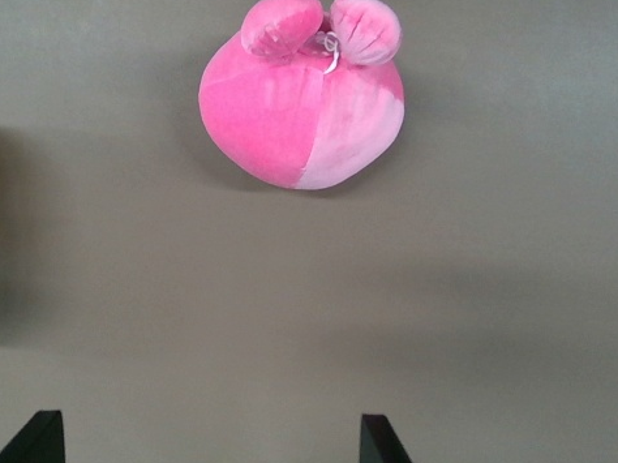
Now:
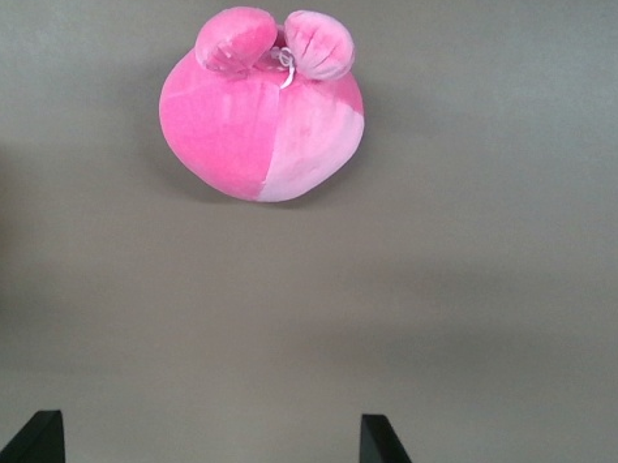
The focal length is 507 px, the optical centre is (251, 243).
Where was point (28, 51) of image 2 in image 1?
[69, 39]
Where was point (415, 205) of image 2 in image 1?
[453, 195]
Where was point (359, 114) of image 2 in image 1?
[399, 101]
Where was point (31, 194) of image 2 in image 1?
[70, 181]
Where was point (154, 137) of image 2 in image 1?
[191, 125]
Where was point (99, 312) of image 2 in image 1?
[134, 298]
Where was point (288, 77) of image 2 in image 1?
[332, 62]
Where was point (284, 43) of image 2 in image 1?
[330, 28]
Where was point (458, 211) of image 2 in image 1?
[497, 203]
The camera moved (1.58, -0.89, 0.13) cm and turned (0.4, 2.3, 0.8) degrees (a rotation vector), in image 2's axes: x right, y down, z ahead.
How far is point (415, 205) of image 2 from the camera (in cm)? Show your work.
Match in image 1: (453, 195)
Lens distortion: small
With the camera's turn undone = (453, 195) rotated by (-0.4, -2.3, -0.8) degrees = (429, 197)
Parallax in x = 429 - 415 = 14 px
Pixels from centre = 429 - 251 = 178 px
Depth = (focal length * move right - pixels from centre * move ahead) / parallax = (507 * 1.58 - 178 * 0.13) / 14 = (801.06 - 23.14) / 14 = 777.92 / 14 = 55.6 cm
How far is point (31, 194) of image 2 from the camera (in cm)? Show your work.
Match in image 1: (70, 181)
Lens distortion: small
With the camera's turn undone = (70, 181) rotated by (-0.4, -2.3, -0.8) degrees = (46, 186)
Parallax in x = 46 - 31 = 15 px
Pixels from centre = 46 - 251 = -205 px
Depth = (focal length * move right - pixels from centre * move ahead) / parallax = (507 * 1.58 - (-205) * 0.13) / 15 = (801.06 - (-26.65)) / 15 = 827.71 / 15 = 55.2 cm
